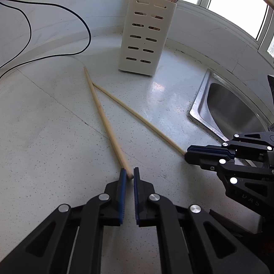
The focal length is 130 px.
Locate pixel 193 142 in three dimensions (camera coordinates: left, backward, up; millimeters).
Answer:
(-81, -175, -8)

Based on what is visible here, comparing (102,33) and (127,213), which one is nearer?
(127,213)

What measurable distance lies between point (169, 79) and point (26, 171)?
12.16 inches

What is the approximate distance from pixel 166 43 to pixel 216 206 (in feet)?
2.10

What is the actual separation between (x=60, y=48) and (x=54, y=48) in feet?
0.09

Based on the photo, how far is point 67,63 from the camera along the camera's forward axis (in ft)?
0.80

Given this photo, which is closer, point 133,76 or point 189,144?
point 189,144

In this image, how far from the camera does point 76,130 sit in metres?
0.15

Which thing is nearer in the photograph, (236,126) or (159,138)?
(159,138)

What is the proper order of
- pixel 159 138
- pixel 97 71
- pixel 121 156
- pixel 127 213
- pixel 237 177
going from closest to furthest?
pixel 237 177, pixel 127 213, pixel 121 156, pixel 159 138, pixel 97 71

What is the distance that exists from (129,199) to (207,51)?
0.62 meters

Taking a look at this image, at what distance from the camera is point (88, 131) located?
0.494 ft

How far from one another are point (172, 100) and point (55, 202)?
0.751 ft

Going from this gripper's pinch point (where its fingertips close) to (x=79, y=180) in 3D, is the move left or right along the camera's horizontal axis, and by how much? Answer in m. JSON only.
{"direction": "left", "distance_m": 0.052}

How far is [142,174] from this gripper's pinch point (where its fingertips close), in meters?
0.01

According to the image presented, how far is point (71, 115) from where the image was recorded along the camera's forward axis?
0.522 ft

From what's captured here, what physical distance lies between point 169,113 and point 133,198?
0.448 ft

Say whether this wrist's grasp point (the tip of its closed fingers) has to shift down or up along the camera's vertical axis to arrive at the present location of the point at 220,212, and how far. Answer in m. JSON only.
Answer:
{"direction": "down", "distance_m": 0.058}

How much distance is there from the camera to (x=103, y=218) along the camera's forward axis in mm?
63

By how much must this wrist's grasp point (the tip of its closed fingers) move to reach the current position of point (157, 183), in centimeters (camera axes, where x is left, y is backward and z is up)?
(-2.8, -0.2, -1.1)

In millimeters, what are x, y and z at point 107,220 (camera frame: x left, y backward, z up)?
(17, -63, -49)

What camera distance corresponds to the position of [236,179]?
83mm

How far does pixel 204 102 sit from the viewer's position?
262mm

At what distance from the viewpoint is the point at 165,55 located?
0.37 metres

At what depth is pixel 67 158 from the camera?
126 mm

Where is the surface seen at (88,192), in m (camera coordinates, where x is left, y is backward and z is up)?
(0.048, -0.112, -0.054)

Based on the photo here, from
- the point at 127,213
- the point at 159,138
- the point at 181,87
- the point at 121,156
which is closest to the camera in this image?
the point at 127,213
